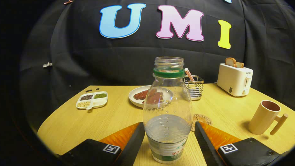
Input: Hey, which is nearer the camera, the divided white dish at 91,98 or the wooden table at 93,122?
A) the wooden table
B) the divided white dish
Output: A
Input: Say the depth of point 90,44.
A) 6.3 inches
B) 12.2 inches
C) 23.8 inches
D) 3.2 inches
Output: C
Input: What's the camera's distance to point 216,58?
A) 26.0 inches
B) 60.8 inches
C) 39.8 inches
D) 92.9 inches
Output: A
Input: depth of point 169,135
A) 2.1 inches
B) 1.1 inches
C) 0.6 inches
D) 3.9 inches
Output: D
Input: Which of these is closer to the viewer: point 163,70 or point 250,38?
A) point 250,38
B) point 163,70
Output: B
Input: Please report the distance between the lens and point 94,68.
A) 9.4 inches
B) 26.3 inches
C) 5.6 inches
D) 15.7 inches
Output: B
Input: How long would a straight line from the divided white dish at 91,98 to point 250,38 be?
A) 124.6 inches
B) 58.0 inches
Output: B
